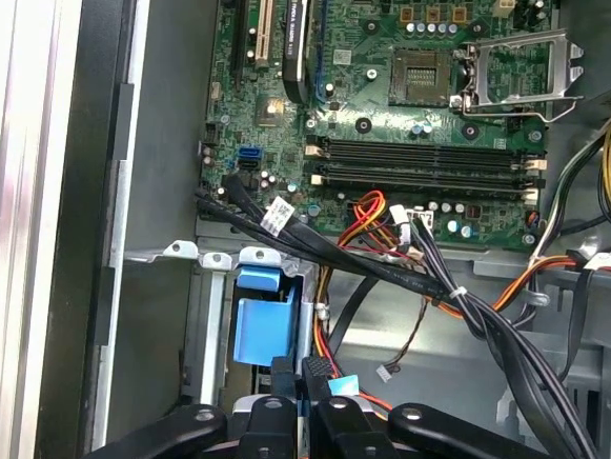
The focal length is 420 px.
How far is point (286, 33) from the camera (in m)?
0.25
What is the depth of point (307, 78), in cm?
27.2
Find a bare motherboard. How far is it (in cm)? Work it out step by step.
Location: (400, 94)
Edges: (210, 78), (545, 105)
Apparent span = sqrt((545 - 210)^2 + (105 - 78)^2) = 336 px
Actual span: about 23.9 cm
Depth = focal length * actual span / apparent span = 420 * 23.9 / 336 = 29.9 cm
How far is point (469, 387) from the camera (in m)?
0.30
